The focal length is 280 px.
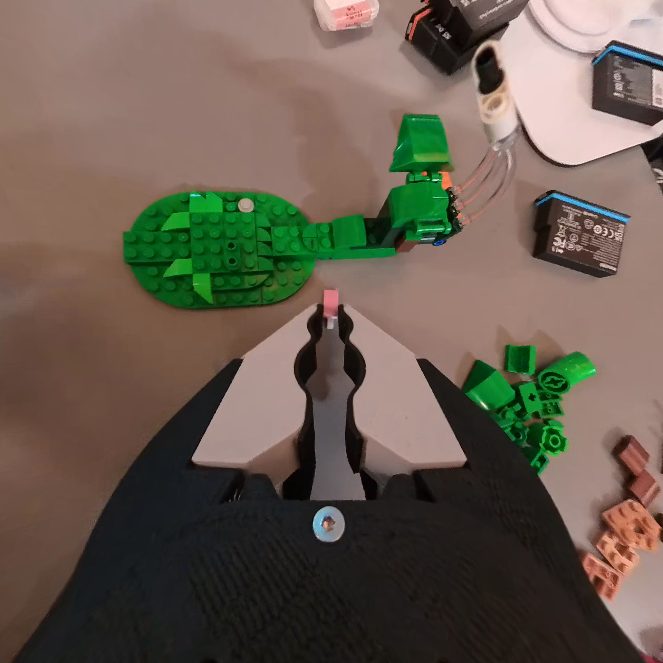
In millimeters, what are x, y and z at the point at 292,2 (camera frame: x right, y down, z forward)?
(-25, -210, 178)

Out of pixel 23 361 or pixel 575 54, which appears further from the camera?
pixel 575 54

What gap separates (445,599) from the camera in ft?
0.136

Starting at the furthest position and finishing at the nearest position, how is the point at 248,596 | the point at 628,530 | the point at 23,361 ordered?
1. the point at 628,530
2. the point at 23,361
3. the point at 248,596

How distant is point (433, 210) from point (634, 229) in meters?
0.180

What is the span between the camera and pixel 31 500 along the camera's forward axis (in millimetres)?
127

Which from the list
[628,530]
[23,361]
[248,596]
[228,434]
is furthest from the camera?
[628,530]

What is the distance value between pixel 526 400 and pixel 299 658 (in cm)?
16.6

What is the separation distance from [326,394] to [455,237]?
0.125 metres

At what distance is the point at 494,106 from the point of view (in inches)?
2.91

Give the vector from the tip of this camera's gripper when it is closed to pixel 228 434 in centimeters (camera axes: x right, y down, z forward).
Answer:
(-2.6, 4.0, -8.3)

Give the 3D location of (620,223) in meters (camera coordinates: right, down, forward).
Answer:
(0.182, -0.068, 0.175)

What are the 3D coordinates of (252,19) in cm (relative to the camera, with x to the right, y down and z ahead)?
(-4.9, -19.3, 17.2)

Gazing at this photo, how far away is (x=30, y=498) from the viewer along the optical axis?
0.127 metres

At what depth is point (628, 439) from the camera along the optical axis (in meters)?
0.168

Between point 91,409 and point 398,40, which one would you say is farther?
point 398,40

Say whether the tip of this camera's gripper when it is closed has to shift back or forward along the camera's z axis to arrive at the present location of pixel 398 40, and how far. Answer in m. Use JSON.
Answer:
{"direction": "forward", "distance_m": 0.032}

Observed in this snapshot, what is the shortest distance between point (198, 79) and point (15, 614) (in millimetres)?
280

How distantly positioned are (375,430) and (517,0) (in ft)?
0.884

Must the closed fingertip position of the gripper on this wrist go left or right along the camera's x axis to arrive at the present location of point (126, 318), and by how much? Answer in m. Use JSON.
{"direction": "left", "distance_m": 0.104}

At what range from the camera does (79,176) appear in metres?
0.147

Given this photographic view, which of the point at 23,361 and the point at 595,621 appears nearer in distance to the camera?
the point at 595,621

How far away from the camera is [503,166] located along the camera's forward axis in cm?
18.4

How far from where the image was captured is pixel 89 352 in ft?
0.451

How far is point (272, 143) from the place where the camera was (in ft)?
0.538

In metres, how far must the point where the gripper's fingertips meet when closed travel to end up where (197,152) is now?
0.116

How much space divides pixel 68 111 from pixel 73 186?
4.3cm
